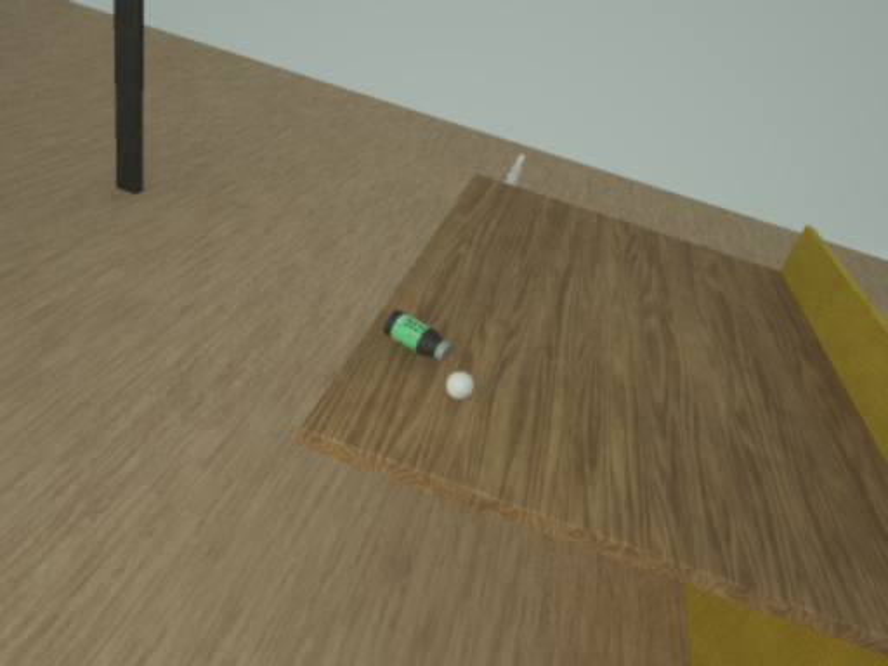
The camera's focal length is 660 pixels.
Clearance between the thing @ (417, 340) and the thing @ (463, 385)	0.046 m
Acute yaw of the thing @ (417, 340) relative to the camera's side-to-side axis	33°
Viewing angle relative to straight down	59°
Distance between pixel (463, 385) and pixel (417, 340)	0.118 m
